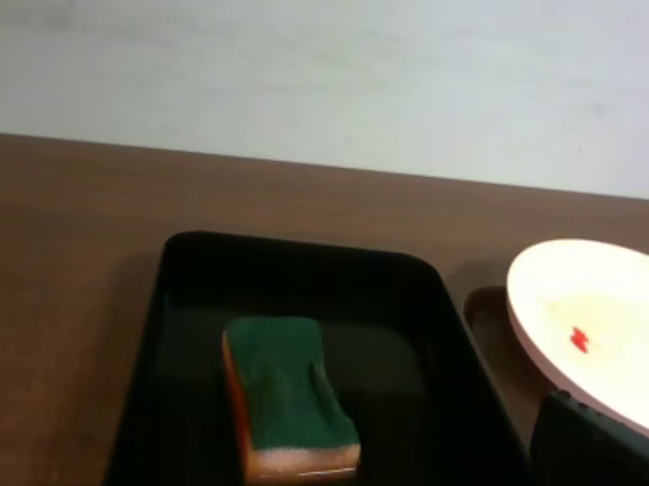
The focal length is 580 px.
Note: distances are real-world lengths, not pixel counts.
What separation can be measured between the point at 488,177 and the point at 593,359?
31.6cm

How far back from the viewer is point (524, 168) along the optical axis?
68.5 cm

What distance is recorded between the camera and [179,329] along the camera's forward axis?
0.363 metres

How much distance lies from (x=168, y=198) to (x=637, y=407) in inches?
15.26

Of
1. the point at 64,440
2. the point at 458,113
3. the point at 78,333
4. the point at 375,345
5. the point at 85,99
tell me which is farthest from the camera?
the point at 458,113

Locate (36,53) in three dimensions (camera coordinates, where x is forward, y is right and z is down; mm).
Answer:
(548, -294, -193)

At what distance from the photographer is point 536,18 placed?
1.969 feet

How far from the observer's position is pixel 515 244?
56.4 centimetres

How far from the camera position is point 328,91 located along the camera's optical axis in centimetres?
60.9

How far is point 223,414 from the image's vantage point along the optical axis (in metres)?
0.313

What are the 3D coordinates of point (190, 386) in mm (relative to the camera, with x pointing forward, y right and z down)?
(325, -78, 82)

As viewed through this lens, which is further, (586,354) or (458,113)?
(458,113)

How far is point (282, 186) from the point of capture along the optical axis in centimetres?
58.3

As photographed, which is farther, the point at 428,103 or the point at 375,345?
the point at 428,103

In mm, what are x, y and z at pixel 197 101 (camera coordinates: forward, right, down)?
(595, -136, -151)

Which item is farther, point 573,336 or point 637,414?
point 573,336

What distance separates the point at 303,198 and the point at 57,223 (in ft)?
0.755

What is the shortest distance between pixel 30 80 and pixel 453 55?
1.444 feet

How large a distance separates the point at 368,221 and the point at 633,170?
356mm

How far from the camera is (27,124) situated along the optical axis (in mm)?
582

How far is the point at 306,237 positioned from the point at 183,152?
197mm

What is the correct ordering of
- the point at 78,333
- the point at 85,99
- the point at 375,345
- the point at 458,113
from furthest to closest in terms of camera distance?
1. the point at 458,113
2. the point at 85,99
3. the point at 375,345
4. the point at 78,333

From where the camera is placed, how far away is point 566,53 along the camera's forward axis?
0.622 metres
